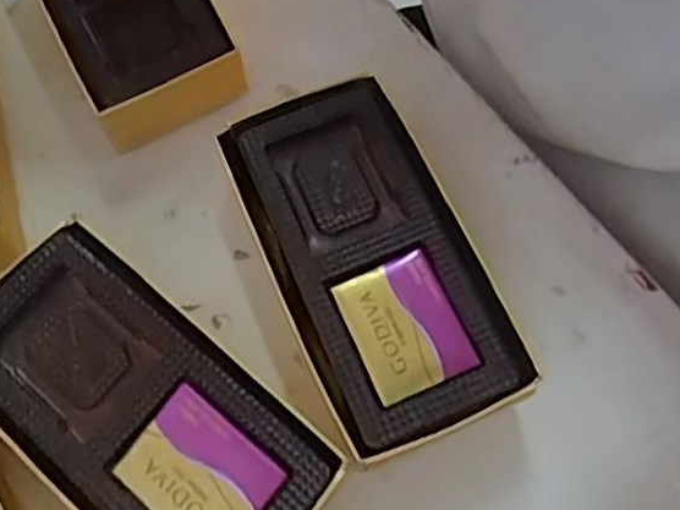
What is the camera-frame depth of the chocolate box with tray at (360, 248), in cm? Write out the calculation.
Edges: (288, 100), (453, 428)
Physical span across the line of sight: about 12.0 cm
Apparent span = sqrt((453 - 288)^2 + (428 - 100)^2) = 367 px
Focal length: about 830 px
Depth = focal length * physical span / apparent span = 830 * 12.0 / 367 = 27.1 cm
